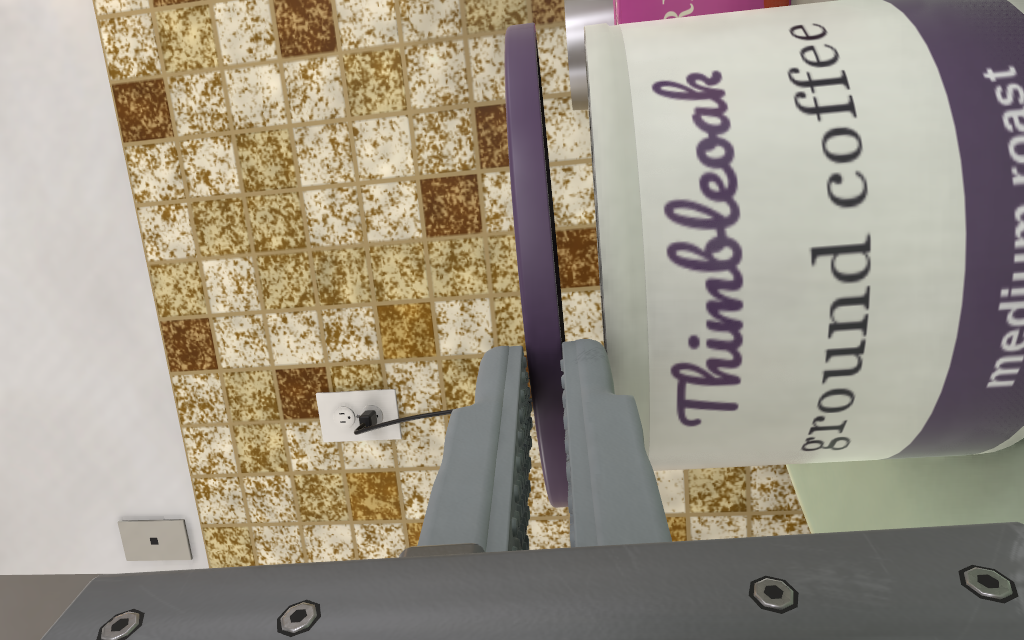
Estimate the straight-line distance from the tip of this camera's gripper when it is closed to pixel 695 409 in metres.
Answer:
0.048

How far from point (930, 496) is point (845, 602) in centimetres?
23.1

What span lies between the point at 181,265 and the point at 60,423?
0.342m

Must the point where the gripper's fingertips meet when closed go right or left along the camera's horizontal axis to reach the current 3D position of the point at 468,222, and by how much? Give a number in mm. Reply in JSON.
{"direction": "left", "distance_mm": 67}

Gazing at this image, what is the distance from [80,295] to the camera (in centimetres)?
93.9

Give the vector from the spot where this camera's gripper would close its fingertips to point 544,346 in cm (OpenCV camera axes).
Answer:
(-0.1, -0.8, -0.5)

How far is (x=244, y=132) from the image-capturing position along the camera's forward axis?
0.857 metres

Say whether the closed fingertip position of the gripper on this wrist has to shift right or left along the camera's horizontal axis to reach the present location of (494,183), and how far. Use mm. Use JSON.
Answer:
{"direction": "left", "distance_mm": 32}

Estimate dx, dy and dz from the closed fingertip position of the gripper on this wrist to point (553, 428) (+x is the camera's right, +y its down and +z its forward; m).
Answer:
(0.002, 0.014, 0.005)

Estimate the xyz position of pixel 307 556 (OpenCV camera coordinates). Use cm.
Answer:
(-31.6, 36.6, 98.2)

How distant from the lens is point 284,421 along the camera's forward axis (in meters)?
0.939

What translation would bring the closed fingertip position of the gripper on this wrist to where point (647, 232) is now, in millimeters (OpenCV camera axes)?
(26, -37, 1)

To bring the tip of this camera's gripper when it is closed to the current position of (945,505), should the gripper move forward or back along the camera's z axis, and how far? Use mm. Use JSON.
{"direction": "forward", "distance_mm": 75}

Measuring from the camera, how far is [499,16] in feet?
2.584

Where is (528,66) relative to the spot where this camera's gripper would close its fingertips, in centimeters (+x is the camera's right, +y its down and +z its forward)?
(-0.4, -8.3, 0.8)

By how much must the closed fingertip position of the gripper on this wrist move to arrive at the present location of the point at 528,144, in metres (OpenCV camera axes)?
(-0.005, -0.058, -0.004)

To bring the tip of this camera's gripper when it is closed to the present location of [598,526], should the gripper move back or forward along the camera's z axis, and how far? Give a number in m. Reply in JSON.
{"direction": "back", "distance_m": 0.068}

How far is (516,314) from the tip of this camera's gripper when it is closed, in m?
0.700

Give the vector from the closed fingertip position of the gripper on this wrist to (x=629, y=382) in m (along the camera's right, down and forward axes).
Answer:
(0.024, 0.003, 0.013)

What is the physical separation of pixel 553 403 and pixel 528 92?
0.081 metres
